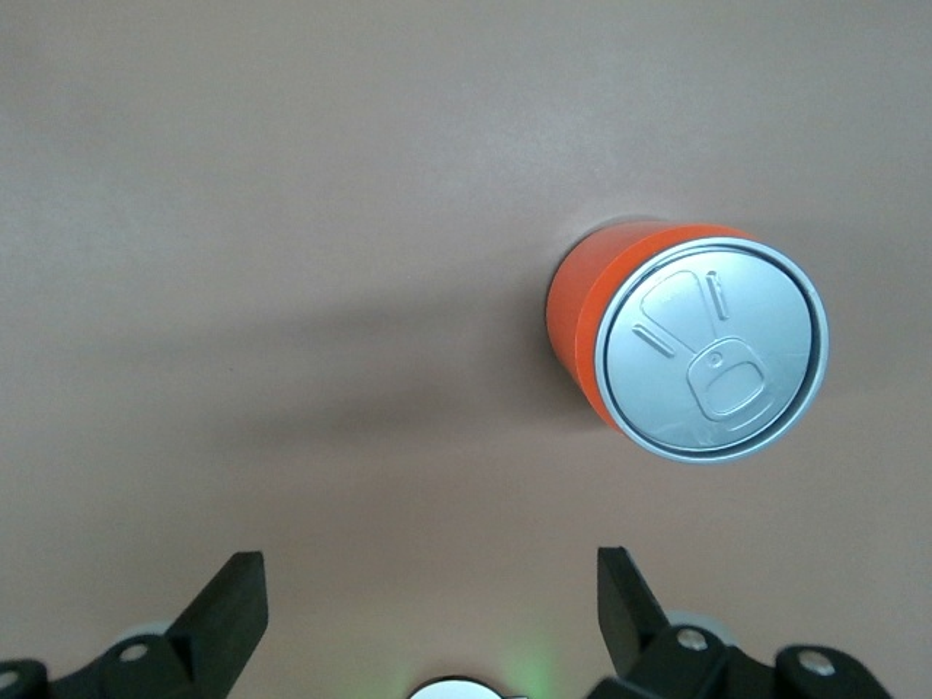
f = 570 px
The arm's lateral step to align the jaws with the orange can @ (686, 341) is 16.5 centimetres right.
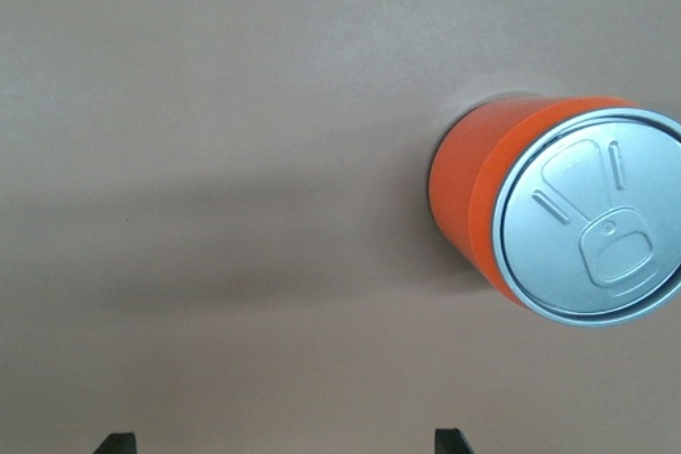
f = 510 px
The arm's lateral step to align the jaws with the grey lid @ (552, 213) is 18.3 centimetres right.
